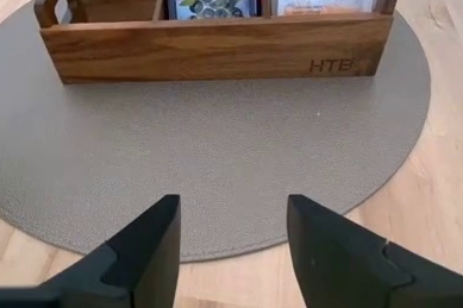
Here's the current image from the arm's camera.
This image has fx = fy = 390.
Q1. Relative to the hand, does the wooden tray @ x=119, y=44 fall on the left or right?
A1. Pretty sure it's left.

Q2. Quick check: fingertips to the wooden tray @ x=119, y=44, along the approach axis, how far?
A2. Looks like 184 mm.

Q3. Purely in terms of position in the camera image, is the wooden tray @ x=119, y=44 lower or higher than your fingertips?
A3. The wooden tray @ x=119, y=44 is higher in the camera image.

